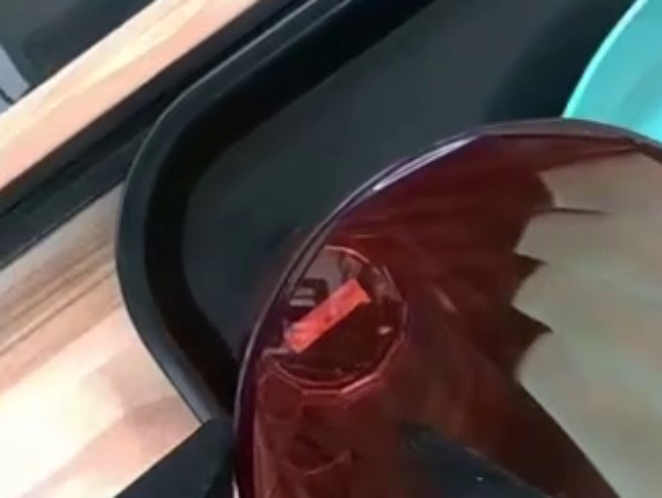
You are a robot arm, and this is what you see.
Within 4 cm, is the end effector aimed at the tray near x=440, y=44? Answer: nope
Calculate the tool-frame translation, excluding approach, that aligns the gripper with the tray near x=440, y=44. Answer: 5.6 cm right, 7.3 cm up
